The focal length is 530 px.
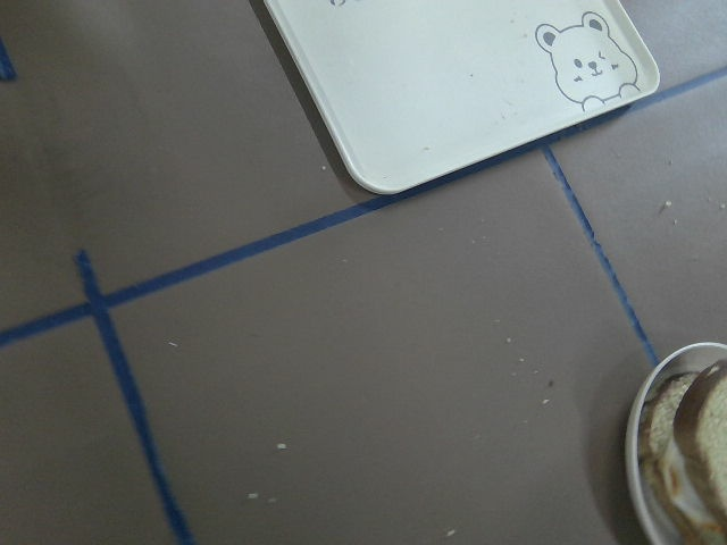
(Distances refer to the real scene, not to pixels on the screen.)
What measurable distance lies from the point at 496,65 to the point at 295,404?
0.376m

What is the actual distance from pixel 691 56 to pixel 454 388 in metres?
0.505

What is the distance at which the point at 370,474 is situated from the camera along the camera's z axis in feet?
1.256

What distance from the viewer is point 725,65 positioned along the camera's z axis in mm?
630

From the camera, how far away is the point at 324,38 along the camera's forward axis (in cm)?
47.3

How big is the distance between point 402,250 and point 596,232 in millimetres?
202

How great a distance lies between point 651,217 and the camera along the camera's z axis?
0.529m

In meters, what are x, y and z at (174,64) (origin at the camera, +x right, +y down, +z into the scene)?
(-0.152, -0.170, 0.424)

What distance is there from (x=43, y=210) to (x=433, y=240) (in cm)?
29.3

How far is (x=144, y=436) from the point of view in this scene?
13.66 inches

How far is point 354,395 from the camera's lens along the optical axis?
1.294ft

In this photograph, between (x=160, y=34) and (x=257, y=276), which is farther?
(x=160, y=34)

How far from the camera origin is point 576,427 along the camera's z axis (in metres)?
0.442

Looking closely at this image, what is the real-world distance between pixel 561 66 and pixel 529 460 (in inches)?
15.37

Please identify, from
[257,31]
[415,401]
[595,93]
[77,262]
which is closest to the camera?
[77,262]

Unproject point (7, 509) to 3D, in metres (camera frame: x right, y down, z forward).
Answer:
(-0.214, 0.141, 0.315)

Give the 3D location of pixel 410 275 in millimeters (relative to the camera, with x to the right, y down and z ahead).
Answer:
(38, 0, 434)

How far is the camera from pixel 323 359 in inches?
15.53

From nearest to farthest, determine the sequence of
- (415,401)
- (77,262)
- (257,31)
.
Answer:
(77,262) < (415,401) < (257,31)

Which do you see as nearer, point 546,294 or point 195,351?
point 195,351

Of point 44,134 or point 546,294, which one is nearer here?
point 44,134

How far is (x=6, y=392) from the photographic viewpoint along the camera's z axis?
331 mm

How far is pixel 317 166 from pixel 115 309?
0.620 feet
